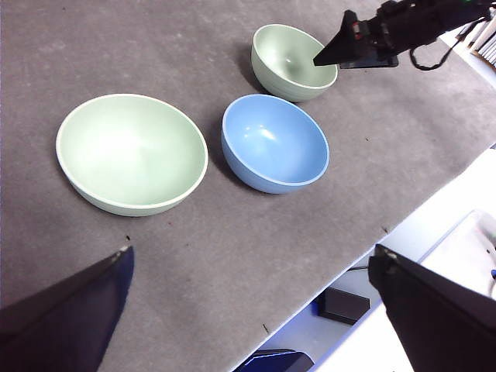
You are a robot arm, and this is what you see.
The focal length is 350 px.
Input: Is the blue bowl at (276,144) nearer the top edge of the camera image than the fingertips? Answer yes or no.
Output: Yes
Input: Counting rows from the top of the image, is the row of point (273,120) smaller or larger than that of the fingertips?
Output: Smaller
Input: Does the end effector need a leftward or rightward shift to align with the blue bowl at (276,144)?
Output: Right
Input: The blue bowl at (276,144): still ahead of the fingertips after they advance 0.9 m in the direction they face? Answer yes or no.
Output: No
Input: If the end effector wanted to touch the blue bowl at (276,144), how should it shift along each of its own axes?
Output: 0.031 m to the right / 0.043 m down / 0.355 m forward
